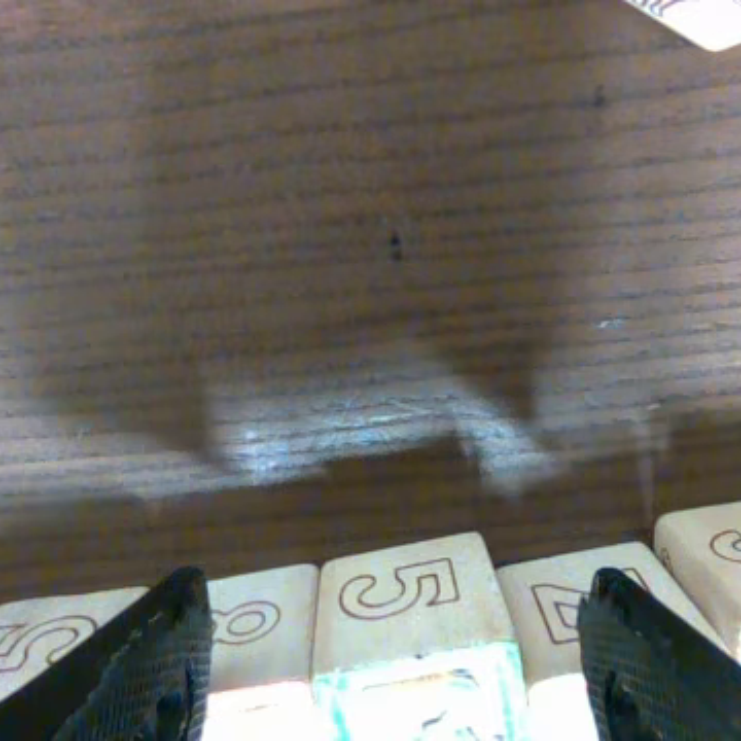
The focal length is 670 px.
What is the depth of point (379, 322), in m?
0.11
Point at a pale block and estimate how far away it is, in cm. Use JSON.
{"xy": [416, 649], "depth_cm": 9.2}
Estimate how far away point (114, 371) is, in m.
0.11
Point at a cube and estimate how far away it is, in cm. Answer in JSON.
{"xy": [544, 585], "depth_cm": 11.3}
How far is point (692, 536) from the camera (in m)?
0.12
